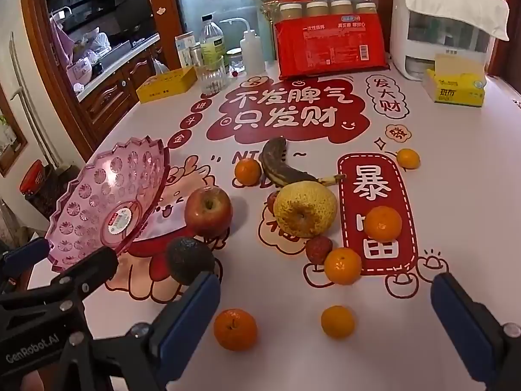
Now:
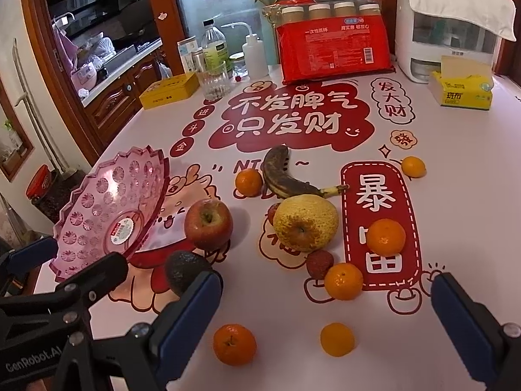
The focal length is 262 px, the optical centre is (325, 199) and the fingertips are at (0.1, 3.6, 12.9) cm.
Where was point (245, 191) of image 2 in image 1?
[244, 180]
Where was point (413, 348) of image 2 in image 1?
[412, 332]
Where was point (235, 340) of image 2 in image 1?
[237, 324]
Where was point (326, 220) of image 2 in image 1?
[326, 206]
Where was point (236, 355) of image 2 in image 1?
[237, 339]
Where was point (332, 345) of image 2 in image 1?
[332, 328]
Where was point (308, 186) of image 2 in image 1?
[306, 176]
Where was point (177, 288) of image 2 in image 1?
[178, 274]
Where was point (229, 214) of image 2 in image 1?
[229, 202]
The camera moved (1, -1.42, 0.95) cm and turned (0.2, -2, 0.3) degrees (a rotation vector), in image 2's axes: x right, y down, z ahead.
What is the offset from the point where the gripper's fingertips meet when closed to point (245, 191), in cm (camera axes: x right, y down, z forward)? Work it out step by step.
In image 1: (244, 180)
Lens distortion: small
With the camera's turn undone = (244, 180) rotated by (-0.2, 2, -0.3) degrees = (254, 182)
Disparity in x = 254 - 245 = 9 px, too small to triangulate
Depth by eye ~ 36.2 cm
Right of the camera ~ -11.5 cm
Down from the camera ~ -1.1 cm
Offset = (right, down, depth) - fingertips = (-11.5, -1.1, 36.2) - (0.1, 3.6, 12.9) = (-11.6, -4.7, 23.3) cm
Would the fingertips close on that exact spot? no
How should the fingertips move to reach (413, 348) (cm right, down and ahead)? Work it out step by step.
In image 1: (412, 332)
Lens distortion: too large to triangulate
Depth by eye ~ 23.0 cm
Right of the camera ~ 9.2 cm
Down from the camera ~ 15.5 cm
Offset = (right, down, depth) - fingertips = (9.2, 15.5, 23.0) - (0.1, 3.6, 12.9) = (9.1, 11.9, 10.1) cm
Would the fingertips close on that exact spot? no
